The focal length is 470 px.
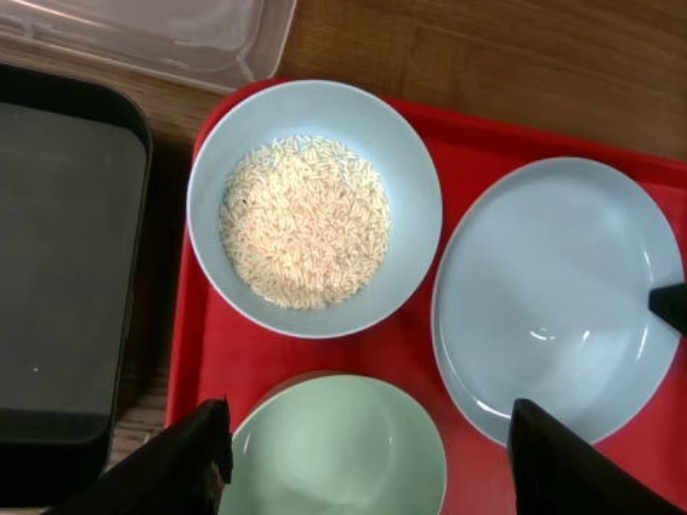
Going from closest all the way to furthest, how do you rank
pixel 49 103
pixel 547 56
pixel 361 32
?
pixel 49 103, pixel 361 32, pixel 547 56

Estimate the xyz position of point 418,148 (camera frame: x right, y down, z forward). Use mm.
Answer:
(37, -53, 223)

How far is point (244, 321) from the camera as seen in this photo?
25.8 cm

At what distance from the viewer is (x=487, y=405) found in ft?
0.917

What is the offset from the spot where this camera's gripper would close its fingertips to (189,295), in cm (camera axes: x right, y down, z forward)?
(-8.3, -1.5, 14.6)

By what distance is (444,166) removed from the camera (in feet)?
0.909

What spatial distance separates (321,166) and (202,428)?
18.9 centimetres

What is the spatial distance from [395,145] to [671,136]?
224 millimetres

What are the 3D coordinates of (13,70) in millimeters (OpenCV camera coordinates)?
(-131, -75, 193)

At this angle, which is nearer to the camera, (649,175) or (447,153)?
(447,153)

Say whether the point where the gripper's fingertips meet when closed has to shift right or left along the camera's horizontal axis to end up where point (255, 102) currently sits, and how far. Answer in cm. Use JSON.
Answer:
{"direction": "left", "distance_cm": 4.4}

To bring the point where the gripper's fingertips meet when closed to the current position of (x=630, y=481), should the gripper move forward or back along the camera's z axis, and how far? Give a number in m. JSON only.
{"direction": "back", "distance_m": 0.035}

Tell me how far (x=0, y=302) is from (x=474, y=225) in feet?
0.824

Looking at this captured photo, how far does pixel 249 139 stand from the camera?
235 mm

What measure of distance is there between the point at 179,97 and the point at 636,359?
331mm

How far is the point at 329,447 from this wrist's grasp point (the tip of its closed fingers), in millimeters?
192

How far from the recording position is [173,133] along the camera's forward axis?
24.7cm

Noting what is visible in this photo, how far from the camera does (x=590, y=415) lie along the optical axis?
29.5 centimetres

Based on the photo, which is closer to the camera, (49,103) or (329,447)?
(49,103)

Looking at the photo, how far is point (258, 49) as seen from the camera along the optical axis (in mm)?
243

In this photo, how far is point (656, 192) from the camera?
0.312 meters

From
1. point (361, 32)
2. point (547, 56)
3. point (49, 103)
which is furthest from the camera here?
point (547, 56)

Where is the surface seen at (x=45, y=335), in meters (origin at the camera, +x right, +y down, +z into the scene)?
(-0.148, 0.039, 0.239)

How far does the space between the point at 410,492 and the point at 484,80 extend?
25.1 cm

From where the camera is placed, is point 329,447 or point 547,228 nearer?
point 329,447

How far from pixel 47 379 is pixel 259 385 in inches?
4.11

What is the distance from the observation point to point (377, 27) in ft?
0.869
